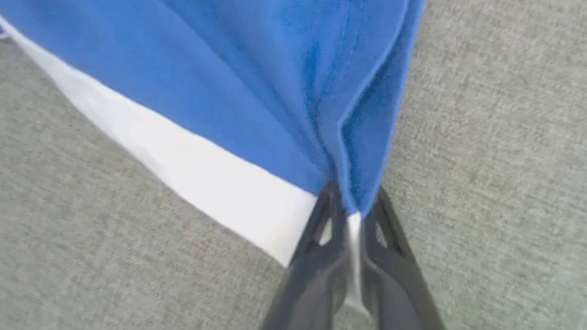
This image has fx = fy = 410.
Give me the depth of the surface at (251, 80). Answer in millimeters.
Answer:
About 103 millimeters from the camera.
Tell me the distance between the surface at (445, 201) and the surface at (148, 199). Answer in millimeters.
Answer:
Best guess: 77 millimeters.
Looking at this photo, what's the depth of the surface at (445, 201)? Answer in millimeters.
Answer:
About 95 millimeters.
